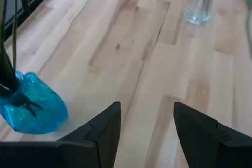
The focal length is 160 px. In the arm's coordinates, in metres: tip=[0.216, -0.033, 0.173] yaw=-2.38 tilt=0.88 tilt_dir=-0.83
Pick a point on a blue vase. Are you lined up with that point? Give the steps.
Blue vase: pixel (26, 108)
Going straight down, the gripper lands at: (137, 147)
Error right in the picture ≈ -0.149 m
Error up in the picture ≈ 0.035 m
Picture right, in the arm's axes = (cos(yaw), sin(yaw)) = (cos(-2.38), sin(-2.38)) = (-0.724, -0.690)
Picture up, in the arm's axes = (-sin(yaw), cos(yaw)) = (0.690, -0.724)
Move = error right * picture right + error up * picture up = -0.149 * (-0.724, -0.690) + 0.035 * (0.690, -0.724) = (0.132, 0.077) m
Target = tip + move = (0.216, -0.033) + (0.132, 0.077) = (0.348, 0.044) m
Distance to move = sqrt(0.132^2 + 0.077^2) = 0.153 m
Lined up (within 0.02 m)? 0.153 >= 0.02, so no
